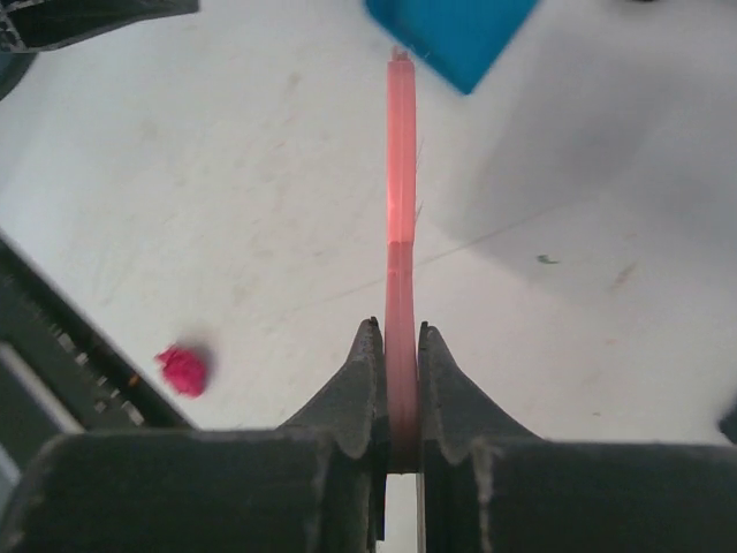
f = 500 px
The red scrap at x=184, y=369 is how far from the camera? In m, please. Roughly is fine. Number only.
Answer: 0.37
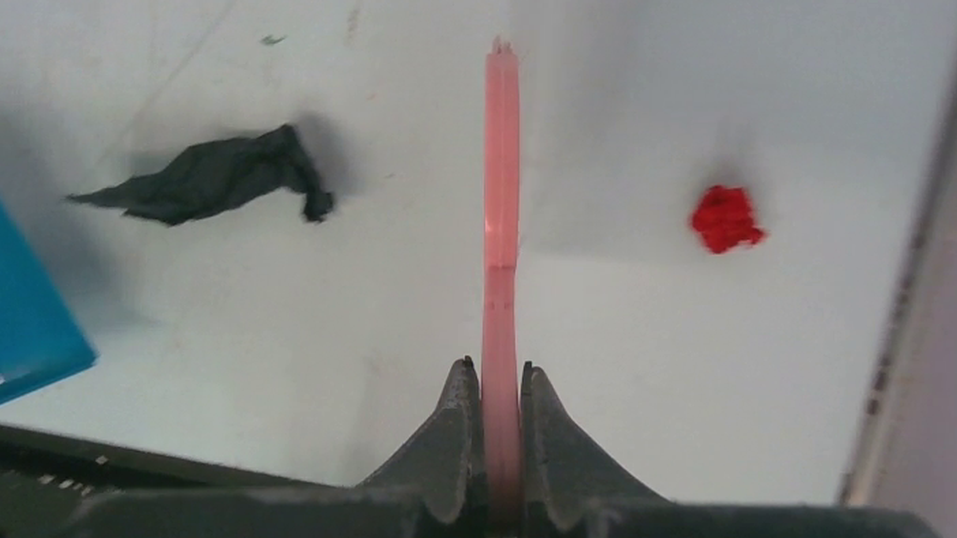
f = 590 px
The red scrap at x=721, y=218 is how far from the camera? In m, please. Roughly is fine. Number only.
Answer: 0.30
